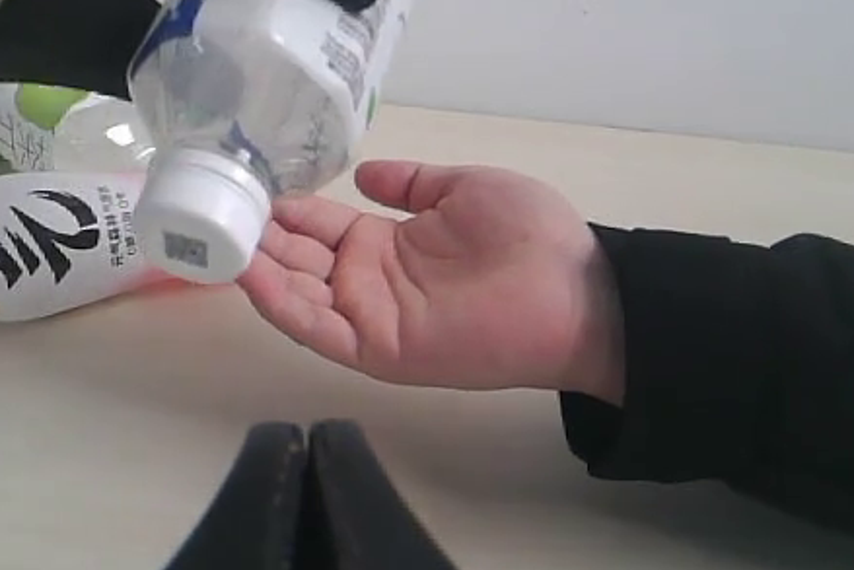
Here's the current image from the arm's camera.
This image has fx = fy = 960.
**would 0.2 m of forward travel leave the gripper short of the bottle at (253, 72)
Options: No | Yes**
No

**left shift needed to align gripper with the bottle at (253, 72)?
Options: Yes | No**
Yes

